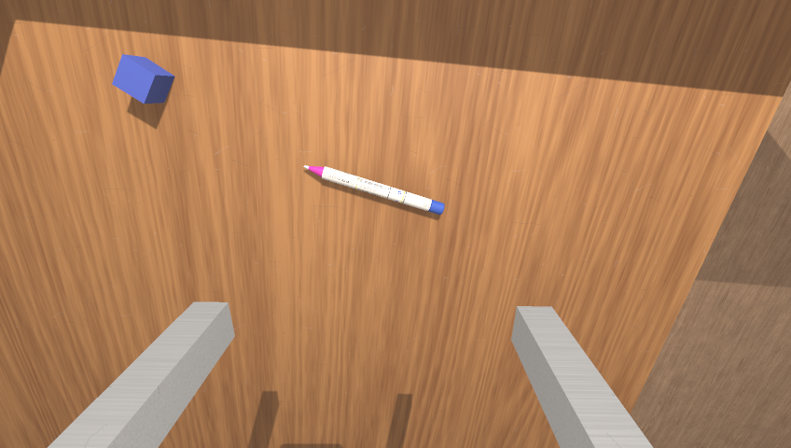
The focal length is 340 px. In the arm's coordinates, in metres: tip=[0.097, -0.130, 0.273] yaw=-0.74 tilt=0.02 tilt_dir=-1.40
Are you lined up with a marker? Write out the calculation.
Marker: at (378, 189)
Where the gripper would land: (385, 181)
Error right in the picture ≈ -0.007 m
Error up in the picture ≈ -0.003 m
Picture right, in the arm's axes = (cos(yaw), sin(yaw)) = (cos(-0.74), sin(-0.74)) = (0.738, -0.674)
Picture up, in the arm's axes = (-sin(yaw), cos(yaw)) = (0.674, 0.738)
Move = error right × picture right + error up × picture up = -0.007 × (0.738, -0.674) + (-0.003) × (0.674, 0.738) = (-0.007, 0.003) m
New position = tip + move = (0.097, -0.130) + (-0.007, 0.003) = (0.090, -0.127) m
Length of the move = √((-0.007)² + 0.003²) = 0.008 m
Lined up (within 0.02 m)? 0.008 < 0.02, so yes
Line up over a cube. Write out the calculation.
Cube: at (143, 79)
Where the gripper would land: (385, 181)
Error right in the picture ≈ -0.196 m
Error up in the picture ≈ 0.090 m
Picture right, in the arm's axes = (cos(yaw), sin(yaw)) = (cos(-0.74), sin(-0.74)) = (0.738, -0.674)
Picture up, in the arm's axes = (-sin(yaw), cos(yaw)) = (0.674, 0.738)
Move = error right × picture right + error up × picture up = -0.196 × (0.738, -0.674) + 0.090 × (0.674, 0.738) = (-0.084, 0.199) m
New position = tip + move = (0.097, -0.130) + (-0.084, 0.199) = (0.013, 0.069) m
Length of the move = √((-0.084)² + 0.199²) = 0.216 m
Lined up to begin with (within 0.02 m)? 0.216 ≥ 0.02, so no
